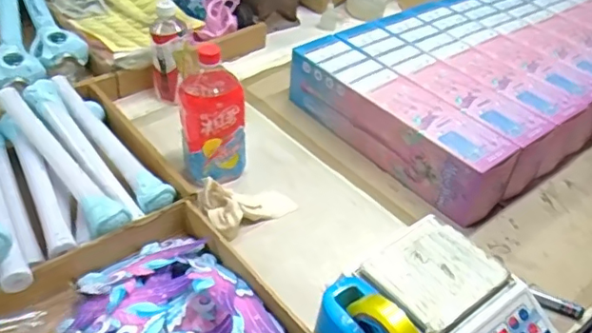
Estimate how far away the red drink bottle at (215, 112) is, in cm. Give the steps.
Opposite edges: (207, 41), (221, 182)
True size: about 21.1 cm
Size in pixels = sqrt((221 - 207)^2 + (182 - 41)^2) = 142 px
Focal length: about 570 px
Distance from the camera = focal length * true size / size in pixels = 570 * 21.1 / 142 = 84.7 cm
